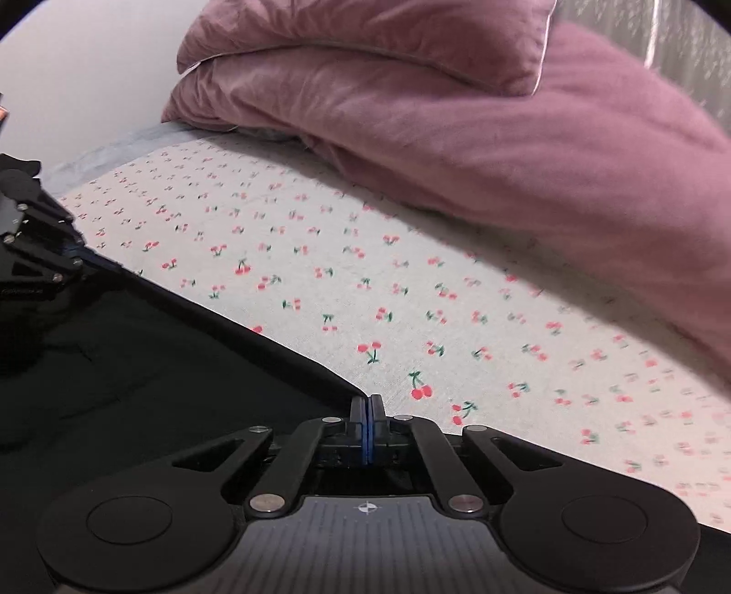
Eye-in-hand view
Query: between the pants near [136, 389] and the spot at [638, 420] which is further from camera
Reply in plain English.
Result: Comparing the spot at [638, 420] and the pants near [136, 389], the more distant object is the spot at [638, 420].
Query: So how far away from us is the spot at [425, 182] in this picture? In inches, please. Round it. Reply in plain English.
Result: The spot at [425, 182] sits 12in from the camera.
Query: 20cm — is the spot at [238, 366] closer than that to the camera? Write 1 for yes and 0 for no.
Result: 1
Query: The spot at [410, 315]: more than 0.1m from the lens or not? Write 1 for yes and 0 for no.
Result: 1
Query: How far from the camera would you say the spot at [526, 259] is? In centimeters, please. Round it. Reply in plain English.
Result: The spot at [526, 259] has a depth from the camera of 30cm.
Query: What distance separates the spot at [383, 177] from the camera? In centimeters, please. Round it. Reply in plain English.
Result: The spot at [383, 177] appears at a camera distance of 33cm.
